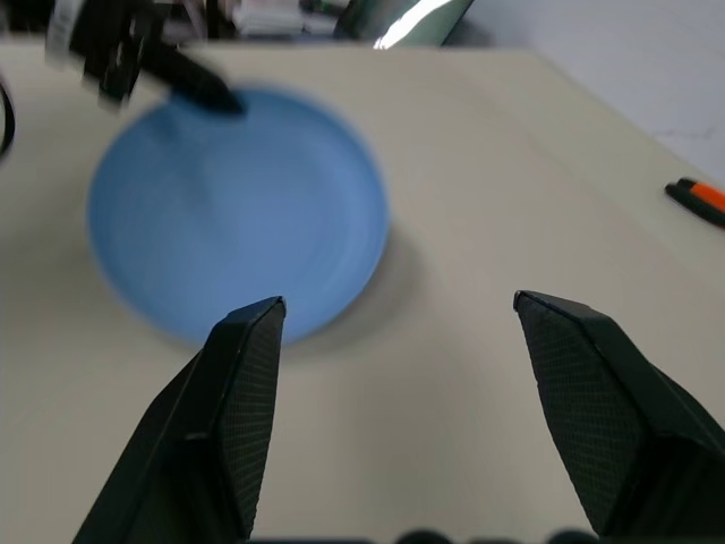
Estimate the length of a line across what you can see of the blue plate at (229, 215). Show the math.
Real size ≈ 18.4 cm
Endpoints: (87, 215), (389, 215)
Apparent size = 389 − 87 = 302 px
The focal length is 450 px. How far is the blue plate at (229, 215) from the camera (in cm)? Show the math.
Distance from the camera = focal length × real size / apparent size = 450 × 18.4 / 302 = 27.4 cm
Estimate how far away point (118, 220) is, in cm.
27.1
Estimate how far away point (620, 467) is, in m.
0.066
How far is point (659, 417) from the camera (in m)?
0.061
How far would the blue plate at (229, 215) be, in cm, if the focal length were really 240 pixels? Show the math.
Distance from the camera = focal length × real size / apparent size = 240 × 18.4 / 302 = 14.6 cm
